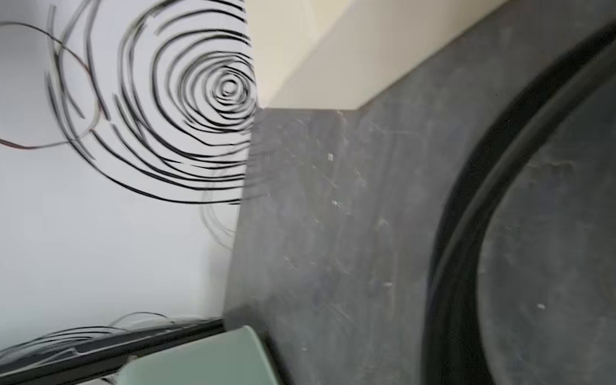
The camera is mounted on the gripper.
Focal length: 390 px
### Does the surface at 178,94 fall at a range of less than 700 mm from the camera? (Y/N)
Y

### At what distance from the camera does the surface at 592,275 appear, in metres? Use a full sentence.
The surface at 592,275 appears at a camera distance of 0.122 m.

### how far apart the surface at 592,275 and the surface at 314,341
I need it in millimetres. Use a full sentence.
The segment joining the surface at 592,275 and the surface at 314,341 has a length of 232 mm.

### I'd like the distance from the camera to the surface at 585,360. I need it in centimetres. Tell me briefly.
The surface at 585,360 sits 12.1 cm from the camera.

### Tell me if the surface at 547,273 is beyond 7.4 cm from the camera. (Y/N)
Y

